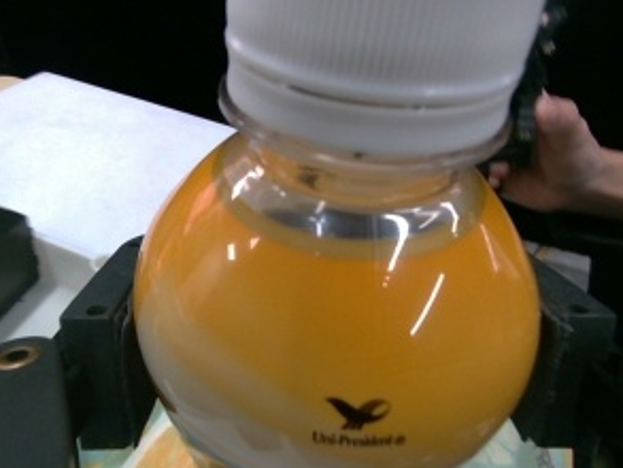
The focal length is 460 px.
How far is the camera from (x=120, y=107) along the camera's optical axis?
506mm

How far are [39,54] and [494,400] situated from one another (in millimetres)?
1551

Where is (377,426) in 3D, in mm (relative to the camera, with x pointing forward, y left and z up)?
(62, -9, -25)

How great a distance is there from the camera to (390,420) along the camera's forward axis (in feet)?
0.203

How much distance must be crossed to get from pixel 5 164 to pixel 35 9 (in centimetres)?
109.9

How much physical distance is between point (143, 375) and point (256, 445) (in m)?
0.026

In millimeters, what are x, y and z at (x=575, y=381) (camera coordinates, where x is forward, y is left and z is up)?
(79, -43, -24)

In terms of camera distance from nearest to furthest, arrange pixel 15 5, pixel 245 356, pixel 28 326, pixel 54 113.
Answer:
pixel 245 356
pixel 28 326
pixel 54 113
pixel 15 5

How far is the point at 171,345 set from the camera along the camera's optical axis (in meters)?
0.065

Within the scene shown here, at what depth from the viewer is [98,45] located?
123.2 centimetres

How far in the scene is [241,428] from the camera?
0.064 metres

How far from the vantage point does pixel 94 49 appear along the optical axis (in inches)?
48.81

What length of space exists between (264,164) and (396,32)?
24 mm

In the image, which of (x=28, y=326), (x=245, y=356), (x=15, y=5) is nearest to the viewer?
(x=245, y=356)

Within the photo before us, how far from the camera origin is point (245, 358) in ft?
0.198

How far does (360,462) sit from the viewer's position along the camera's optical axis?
2.54 inches

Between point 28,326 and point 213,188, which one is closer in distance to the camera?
point 213,188

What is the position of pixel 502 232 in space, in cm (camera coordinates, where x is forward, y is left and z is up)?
(7.0, -2.8, 0.0)

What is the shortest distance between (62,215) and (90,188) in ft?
0.141

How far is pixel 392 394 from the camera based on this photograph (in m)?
0.061

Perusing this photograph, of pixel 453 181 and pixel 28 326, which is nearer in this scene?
pixel 453 181

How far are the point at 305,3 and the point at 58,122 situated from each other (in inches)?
19.50

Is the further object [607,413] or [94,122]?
[94,122]
